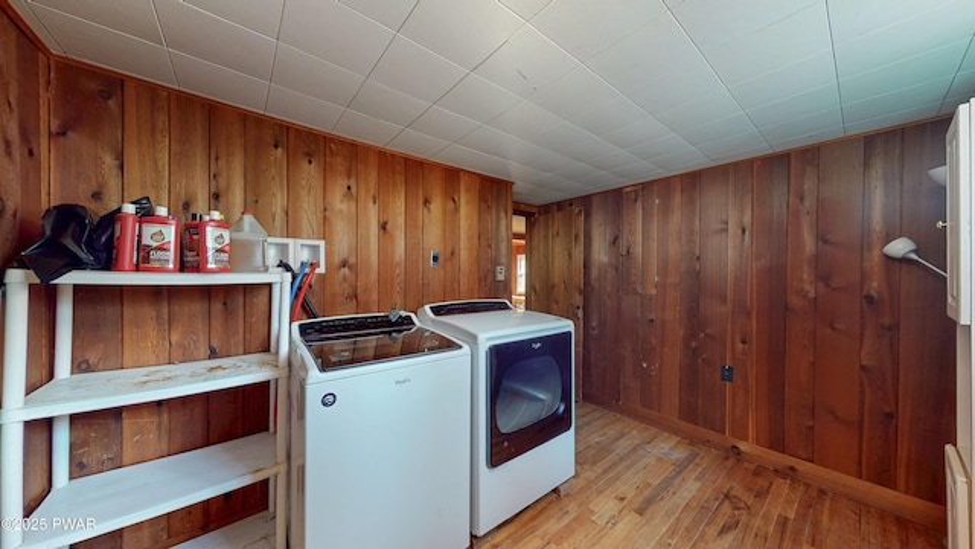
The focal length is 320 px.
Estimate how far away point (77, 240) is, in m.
0.95
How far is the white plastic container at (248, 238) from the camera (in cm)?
148.4
